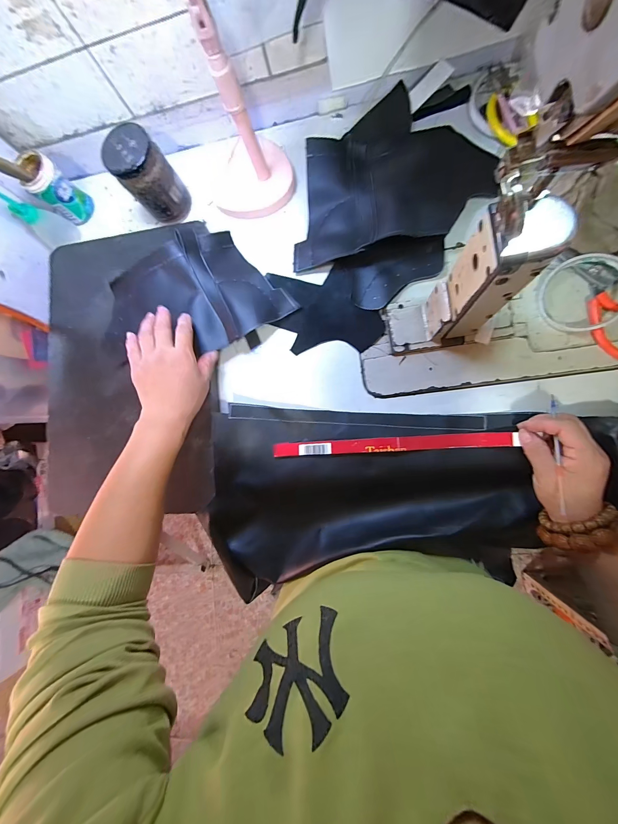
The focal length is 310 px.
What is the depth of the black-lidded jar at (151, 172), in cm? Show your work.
Opposite edges: (111, 130), (183, 220)
Actual size ~ 15.6 cm
Size in the image = sqrt((183 - 111)**2 + (220 - 130)**2) = 115 px
Depth = focal length * actual size / size in the image = 310 * 15.6 / 115 = 42.1 cm
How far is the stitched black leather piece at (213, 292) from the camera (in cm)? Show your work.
Opposite edges: (112, 304), (298, 304)
Actual size ~ 25.0 cm
Size in the image = 298 - 112 = 186 px
Depth = focal length * actual size / size in the image = 310 * 25.0 / 186 = 41.7 cm
